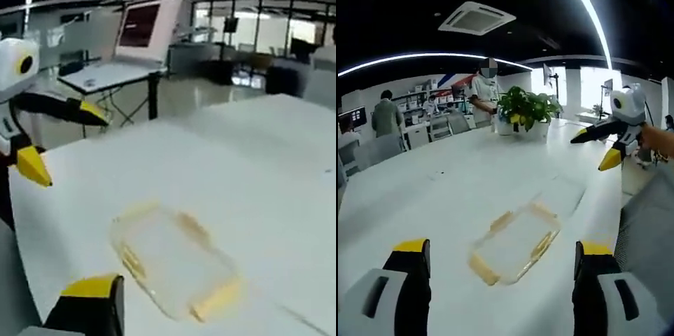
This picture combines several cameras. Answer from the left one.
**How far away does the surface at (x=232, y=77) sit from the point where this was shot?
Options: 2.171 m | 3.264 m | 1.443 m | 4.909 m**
4.909 m

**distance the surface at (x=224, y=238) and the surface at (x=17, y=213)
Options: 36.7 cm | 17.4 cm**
36.7 cm

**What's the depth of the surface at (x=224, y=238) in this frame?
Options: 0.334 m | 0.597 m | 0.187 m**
0.334 m

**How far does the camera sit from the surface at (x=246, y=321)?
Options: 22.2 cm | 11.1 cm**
22.2 cm

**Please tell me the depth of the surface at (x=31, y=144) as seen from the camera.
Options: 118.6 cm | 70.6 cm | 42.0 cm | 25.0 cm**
25.0 cm

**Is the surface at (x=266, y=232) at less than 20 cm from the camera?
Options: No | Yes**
No

